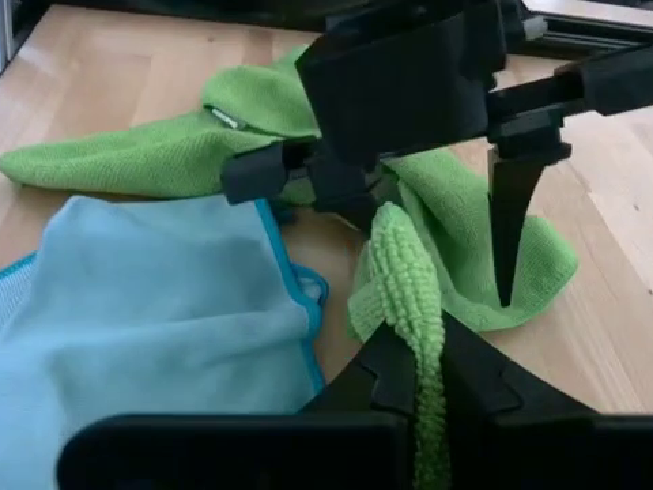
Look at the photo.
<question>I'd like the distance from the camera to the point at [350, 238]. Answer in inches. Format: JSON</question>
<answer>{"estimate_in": 10.3}</answer>
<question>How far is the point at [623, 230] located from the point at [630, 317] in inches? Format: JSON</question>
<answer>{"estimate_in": 3.1}</answer>
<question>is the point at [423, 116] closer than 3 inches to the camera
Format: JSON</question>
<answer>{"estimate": false}</answer>
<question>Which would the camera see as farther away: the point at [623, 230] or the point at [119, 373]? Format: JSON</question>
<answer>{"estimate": "point at [623, 230]"}</answer>
